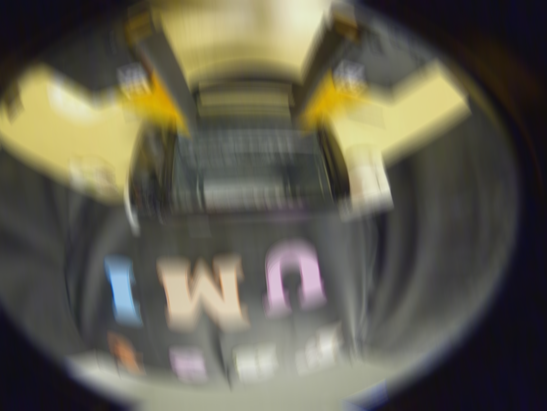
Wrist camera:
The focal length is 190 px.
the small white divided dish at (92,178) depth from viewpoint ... 39.5 cm
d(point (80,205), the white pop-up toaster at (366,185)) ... 130.6 cm
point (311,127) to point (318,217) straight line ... 64.5 cm
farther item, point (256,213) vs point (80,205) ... point (80,205)
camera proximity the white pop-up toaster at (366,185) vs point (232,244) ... the white pop-up toaster at (366,185)
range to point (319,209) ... 30.2 cm
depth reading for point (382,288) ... 83.0 cm
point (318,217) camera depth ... 90.0 cm
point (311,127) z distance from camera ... 31.6 cm
